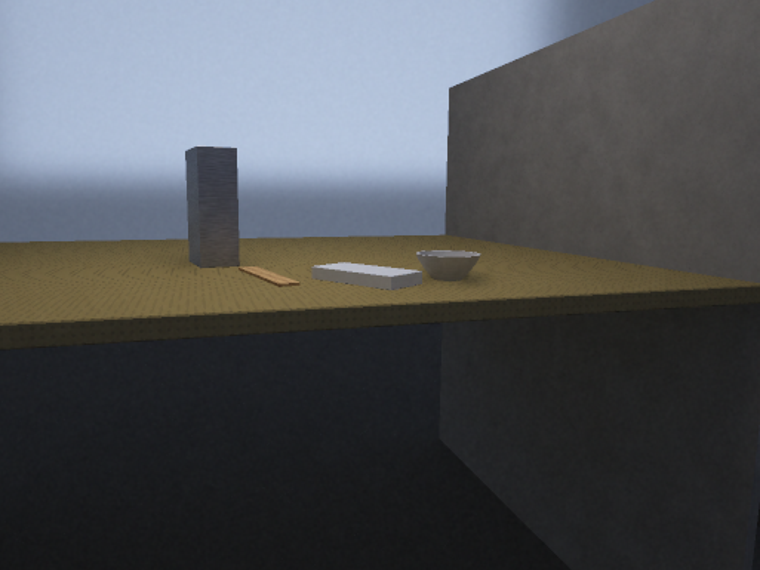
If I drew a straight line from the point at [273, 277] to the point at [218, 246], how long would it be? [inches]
8.3

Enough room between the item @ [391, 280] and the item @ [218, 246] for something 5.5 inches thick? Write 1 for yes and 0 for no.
1

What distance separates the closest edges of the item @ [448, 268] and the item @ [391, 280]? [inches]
1.2

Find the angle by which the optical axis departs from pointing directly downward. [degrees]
81

